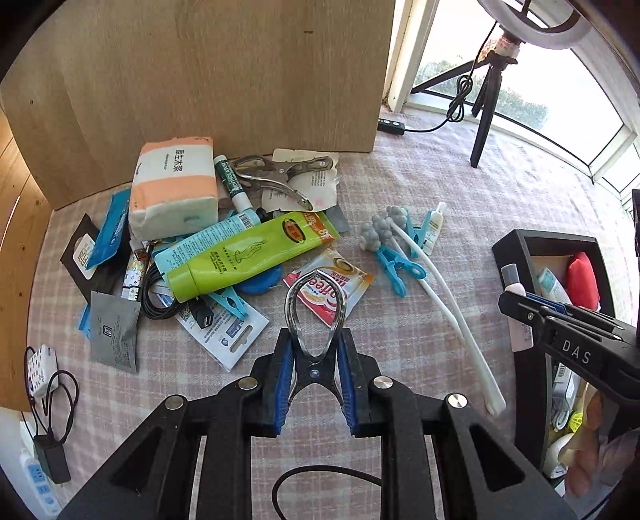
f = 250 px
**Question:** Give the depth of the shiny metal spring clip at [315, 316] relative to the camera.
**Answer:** 20.4 centimeters

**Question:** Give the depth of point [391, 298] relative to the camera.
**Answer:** 21.3 centimeters

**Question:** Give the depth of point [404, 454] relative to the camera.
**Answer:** 4.6 centimeters

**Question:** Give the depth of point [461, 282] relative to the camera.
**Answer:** 22.2 centimeters

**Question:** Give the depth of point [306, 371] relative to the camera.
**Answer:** 10.8 centimeters

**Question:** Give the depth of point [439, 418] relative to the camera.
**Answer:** 6.0 centimeters

